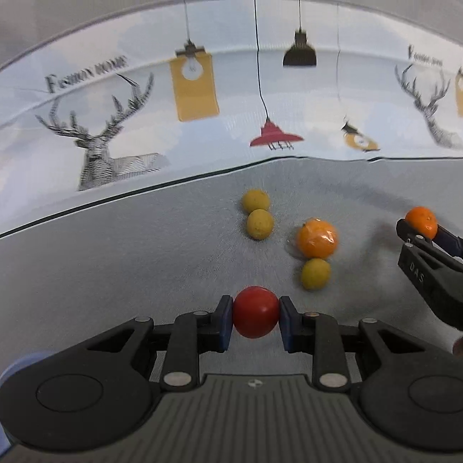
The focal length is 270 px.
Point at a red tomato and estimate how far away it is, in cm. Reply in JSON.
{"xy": [256, 306], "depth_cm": 12.9}
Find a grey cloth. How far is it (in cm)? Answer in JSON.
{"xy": [161, 254], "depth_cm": 23.9}
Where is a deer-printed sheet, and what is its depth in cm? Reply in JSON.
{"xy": [171, 92], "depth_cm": 32.1}
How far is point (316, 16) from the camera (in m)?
0.287
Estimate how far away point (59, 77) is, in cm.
23.9
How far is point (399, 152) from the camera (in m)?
0.367
